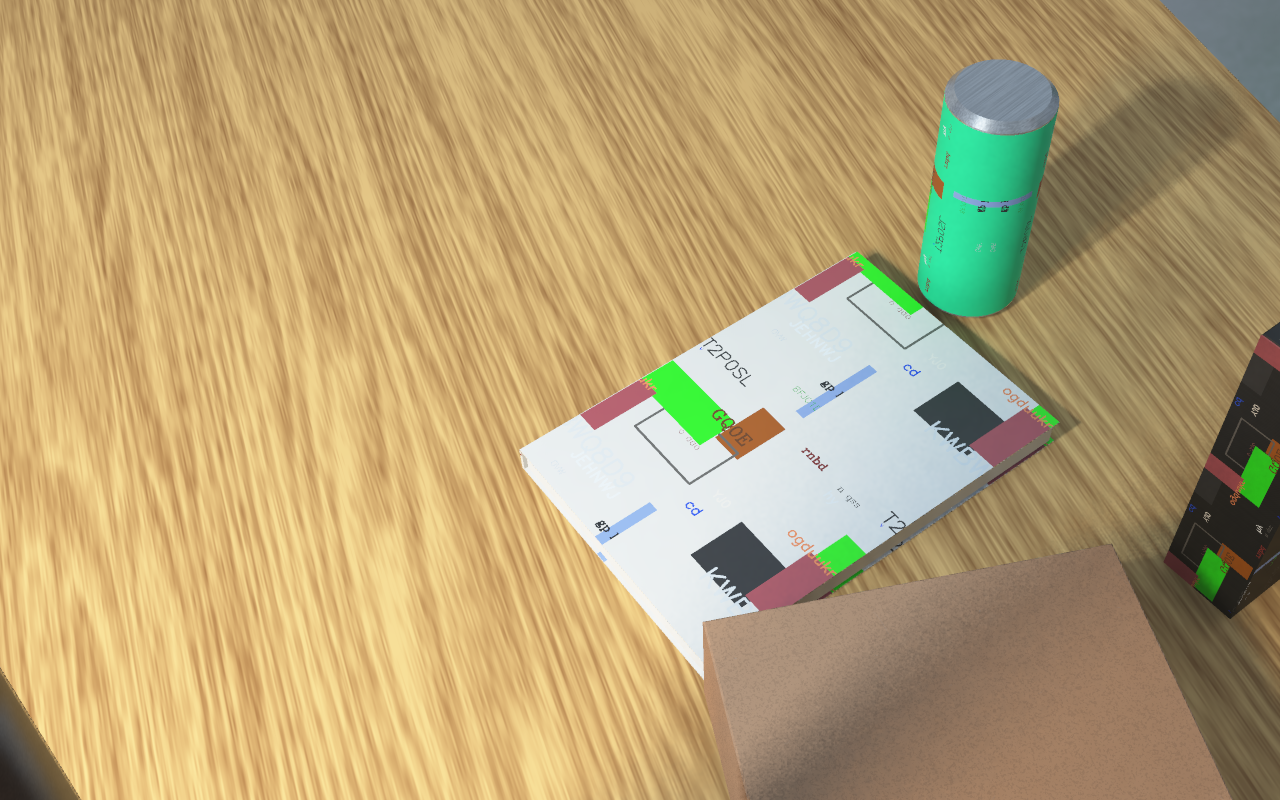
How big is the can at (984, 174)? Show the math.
Physical size ≈ 13.7 cm
Endpoints: (953, 314), (1010, 60)
Size in pixels = sqrt((1010 - 953)^2 + (314 - 60)^2) = 260 px
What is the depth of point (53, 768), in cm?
27.3
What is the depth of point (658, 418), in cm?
72.6
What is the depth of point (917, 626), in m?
0.59
